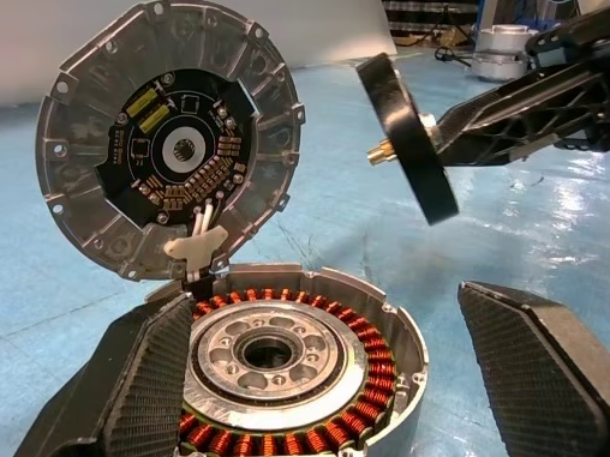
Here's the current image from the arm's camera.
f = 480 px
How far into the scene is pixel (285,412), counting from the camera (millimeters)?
120
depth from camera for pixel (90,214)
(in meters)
0.135
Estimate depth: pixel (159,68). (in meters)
0.133
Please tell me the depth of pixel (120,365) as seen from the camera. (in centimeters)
7.0
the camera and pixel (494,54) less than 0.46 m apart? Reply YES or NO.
NO
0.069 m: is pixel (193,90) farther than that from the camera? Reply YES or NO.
YES
